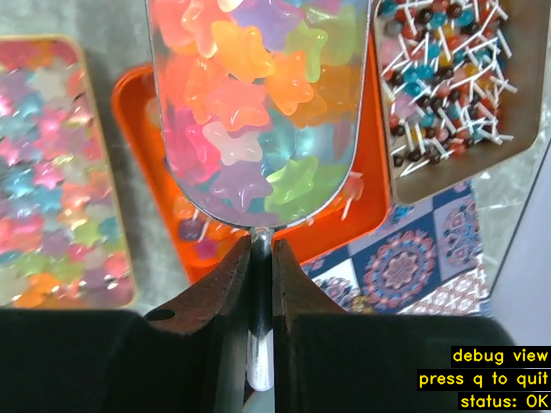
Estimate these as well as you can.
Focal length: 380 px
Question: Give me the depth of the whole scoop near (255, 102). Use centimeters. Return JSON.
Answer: {"estimate_cm": 11}

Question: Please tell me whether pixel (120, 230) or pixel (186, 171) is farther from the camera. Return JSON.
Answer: {"estimate": "pixel (120, 230)"}

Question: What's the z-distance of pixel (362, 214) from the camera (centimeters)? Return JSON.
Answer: {"estimate_cm": 36}

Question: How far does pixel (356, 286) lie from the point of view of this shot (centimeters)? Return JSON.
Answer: {"estimate_cm": 44}

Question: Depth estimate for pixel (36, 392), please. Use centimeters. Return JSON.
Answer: {"estimate_cm": 3}

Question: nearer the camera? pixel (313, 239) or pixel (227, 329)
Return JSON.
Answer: {"estimate": "pixel (227, 329)"}

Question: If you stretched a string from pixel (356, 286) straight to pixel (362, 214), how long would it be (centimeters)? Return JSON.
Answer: {"estimate_cm": 12}

